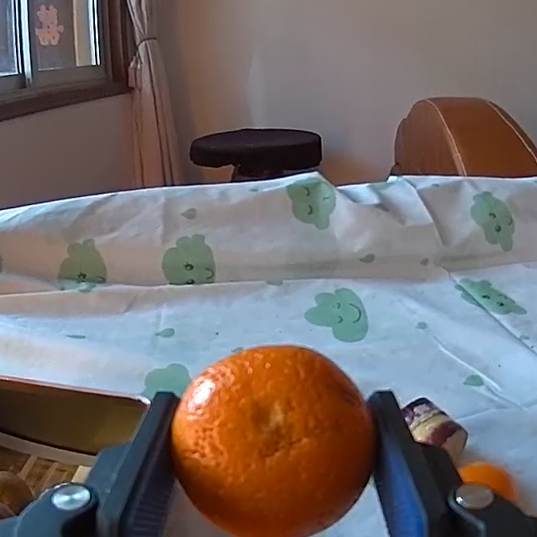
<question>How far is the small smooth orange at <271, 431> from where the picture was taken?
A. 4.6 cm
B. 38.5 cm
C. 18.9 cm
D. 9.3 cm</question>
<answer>D</answer>
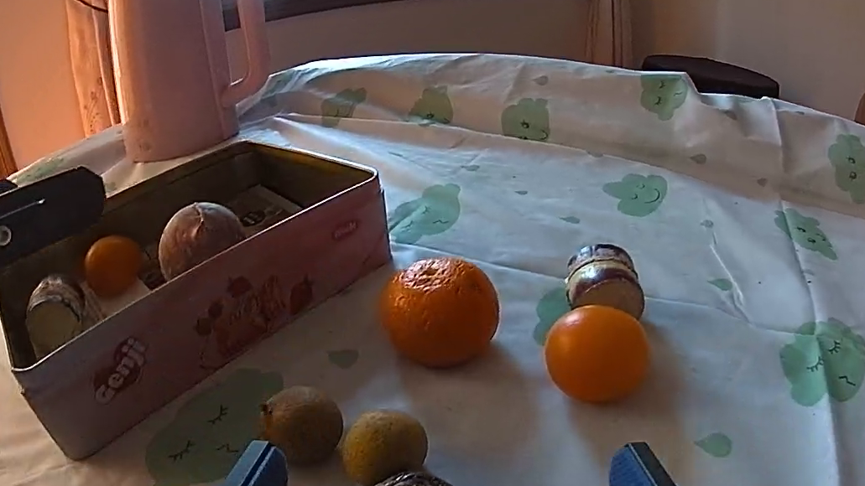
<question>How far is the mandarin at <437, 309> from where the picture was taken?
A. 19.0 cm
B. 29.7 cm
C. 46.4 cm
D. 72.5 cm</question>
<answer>A</answer>
